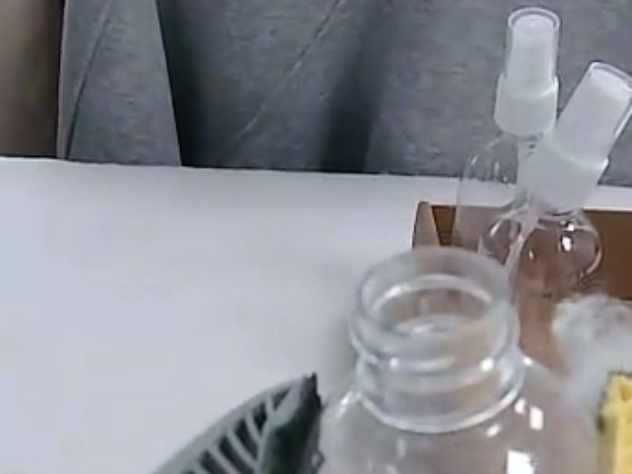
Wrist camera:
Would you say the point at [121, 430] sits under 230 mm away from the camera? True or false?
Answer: False.
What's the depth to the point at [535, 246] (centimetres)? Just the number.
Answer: 26.5
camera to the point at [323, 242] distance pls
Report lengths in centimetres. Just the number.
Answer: 42.4
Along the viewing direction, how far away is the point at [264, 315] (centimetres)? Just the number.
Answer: 37.0
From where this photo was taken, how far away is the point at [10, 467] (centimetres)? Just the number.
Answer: 29.3
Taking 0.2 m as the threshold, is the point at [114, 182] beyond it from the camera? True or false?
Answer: True.
